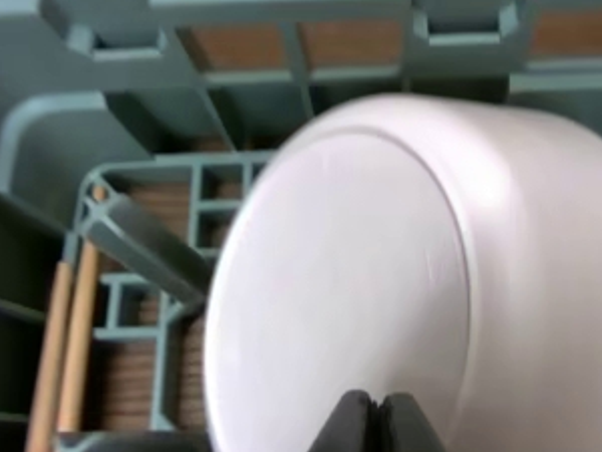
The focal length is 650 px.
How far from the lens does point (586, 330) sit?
11.1 cm

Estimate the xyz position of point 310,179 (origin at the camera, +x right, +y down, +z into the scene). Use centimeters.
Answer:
(0.2, -1.0, 13.9)

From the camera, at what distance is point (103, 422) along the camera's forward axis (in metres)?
0.234

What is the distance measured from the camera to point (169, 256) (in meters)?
0.184

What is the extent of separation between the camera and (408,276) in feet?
0.393

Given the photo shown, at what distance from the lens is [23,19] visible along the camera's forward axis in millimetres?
174

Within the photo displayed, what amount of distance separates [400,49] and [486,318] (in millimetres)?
104

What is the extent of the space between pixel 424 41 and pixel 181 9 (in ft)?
0.211

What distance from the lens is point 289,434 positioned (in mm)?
128

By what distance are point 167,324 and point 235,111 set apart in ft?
0.244

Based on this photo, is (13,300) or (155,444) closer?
(155,444)

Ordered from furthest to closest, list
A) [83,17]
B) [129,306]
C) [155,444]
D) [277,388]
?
[129,306] > [83,17] > [155,444] > [277,388]

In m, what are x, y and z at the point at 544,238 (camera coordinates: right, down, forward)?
(0.044, 0.002, 0.114)

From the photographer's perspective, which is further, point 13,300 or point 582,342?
point 13,300

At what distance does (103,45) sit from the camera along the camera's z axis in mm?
188

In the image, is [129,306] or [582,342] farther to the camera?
[129,306]

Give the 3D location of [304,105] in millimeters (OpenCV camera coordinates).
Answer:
(1, -39, 210)

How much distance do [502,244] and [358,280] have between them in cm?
2.9

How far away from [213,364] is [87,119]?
0.105 meters

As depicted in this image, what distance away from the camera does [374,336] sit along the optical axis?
122mm

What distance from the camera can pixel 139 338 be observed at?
227 mm

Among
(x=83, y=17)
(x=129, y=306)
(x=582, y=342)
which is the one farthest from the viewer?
(x=129, y=306)

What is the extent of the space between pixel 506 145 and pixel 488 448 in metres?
0.056
